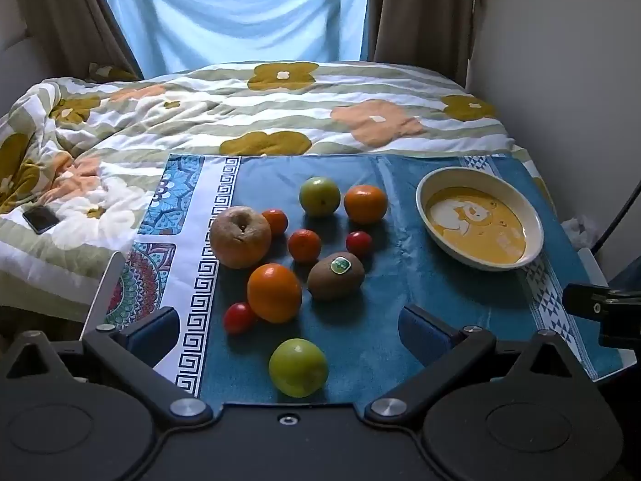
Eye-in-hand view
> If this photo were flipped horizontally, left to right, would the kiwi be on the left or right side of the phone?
Left.
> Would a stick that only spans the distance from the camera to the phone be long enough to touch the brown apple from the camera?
Yes.
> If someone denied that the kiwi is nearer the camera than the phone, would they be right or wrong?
Wrong.
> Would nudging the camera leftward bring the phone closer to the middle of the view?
Yes.
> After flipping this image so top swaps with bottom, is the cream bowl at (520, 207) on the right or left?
Right.
